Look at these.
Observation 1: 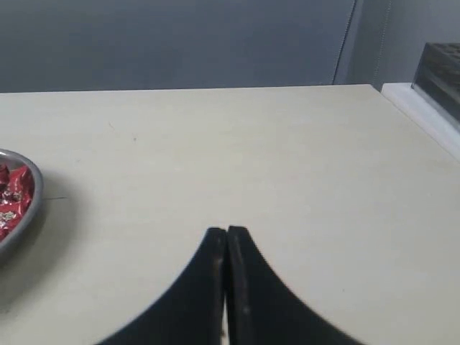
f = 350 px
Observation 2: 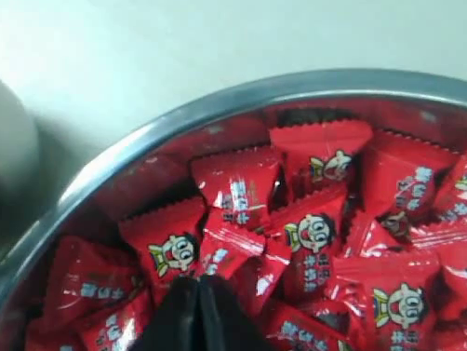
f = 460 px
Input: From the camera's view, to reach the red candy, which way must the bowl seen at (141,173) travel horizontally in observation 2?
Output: right
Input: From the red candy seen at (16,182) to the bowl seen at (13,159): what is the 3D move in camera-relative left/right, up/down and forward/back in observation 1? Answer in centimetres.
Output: 1.7 left / 2.5 up / 2.2 forward
